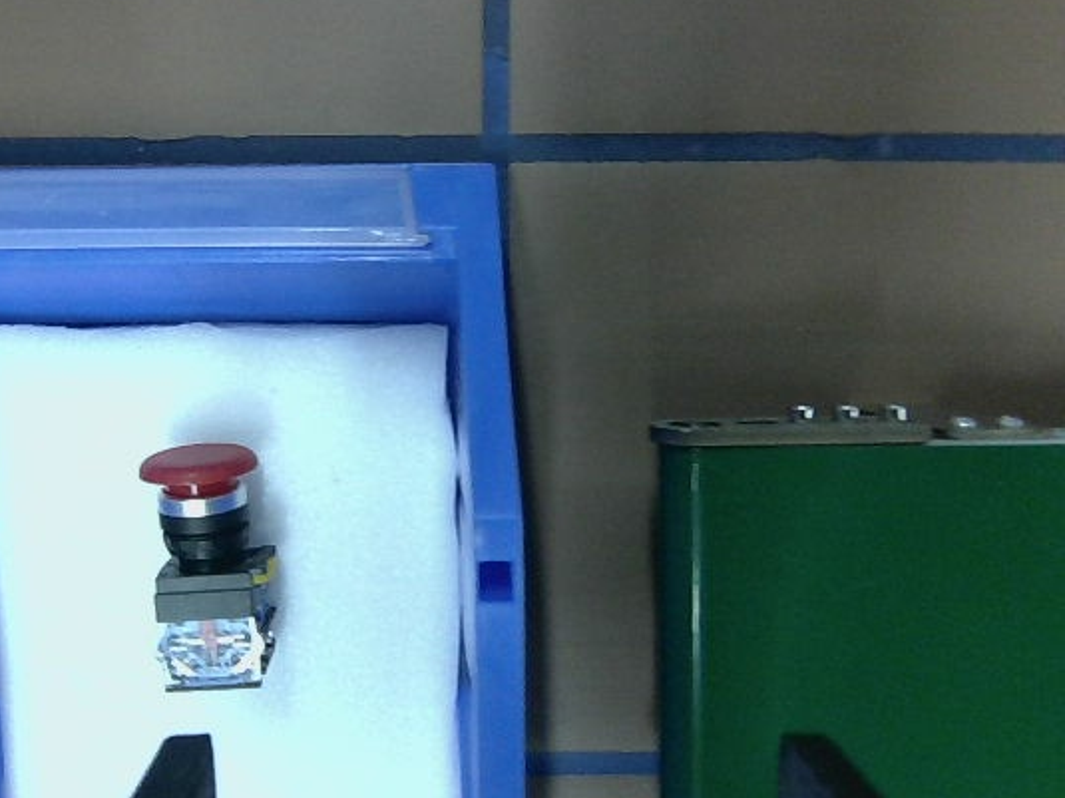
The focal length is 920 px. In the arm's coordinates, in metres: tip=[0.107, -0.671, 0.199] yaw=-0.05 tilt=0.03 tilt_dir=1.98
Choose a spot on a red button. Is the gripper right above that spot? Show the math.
Red button: at (192, 468)
Going straight down, the gripper lands at: (490, 641)
Error right in the image: about -0.090 m
Error up in the image: about 0.034 m
Image right, in the arm's axes = (cos(yaw), sin(yaw)) = (cos(-0.05), sin(-0.05)) = (0.999, -0.050)
Image up, in the arm's axes = (-sin(yaw), cos(yaw)) = (0.050, 0.999)
Move = error right * image right + error up * image up = -0.090 * (0.999, -0.050) + 0.034 * (0.050, 0.999) = (-0.088, 0.038) m
Goal = tip + move = (0.107, -0.671) + (-0.088, 0.038) = (0.019, -0.633) m
Length of the move = sqrt((-0.088)^2 + 0.038^2) = 0.096 m
Lined up (within 0.02 m)? 0.096 >= 0.02, so no
